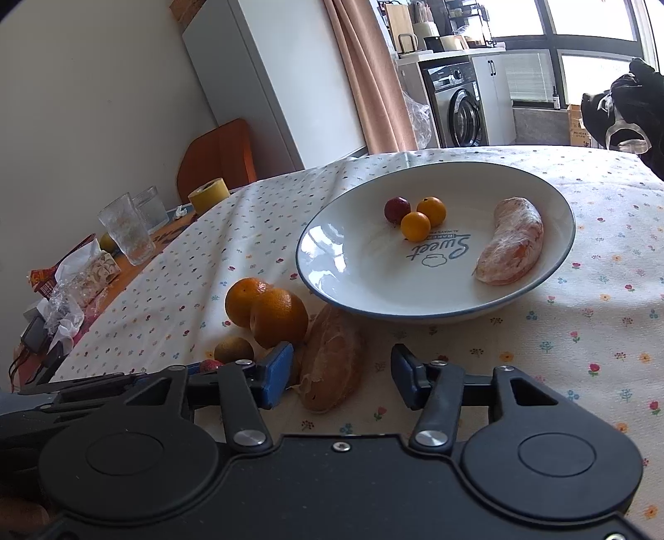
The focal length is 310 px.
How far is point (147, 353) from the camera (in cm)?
25.6
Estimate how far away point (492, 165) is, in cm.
25.3
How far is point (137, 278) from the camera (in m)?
0.40
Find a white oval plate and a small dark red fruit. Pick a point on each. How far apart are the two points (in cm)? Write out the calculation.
White oval plate: pixel (356, 261), depth: about 25.1 cm
Small dark red fruit: pixel (397, 207), depth: about 27.2 cm
Gap across the image: about 6.3 cm
Depth gap = 27.2 - 25.1 = 2.1 cm
Straight-line distance = sqrt(gap across the image^2 + depth gap^2) = sqrt(6.3^2 + 2.1^2) = 6.6 cm
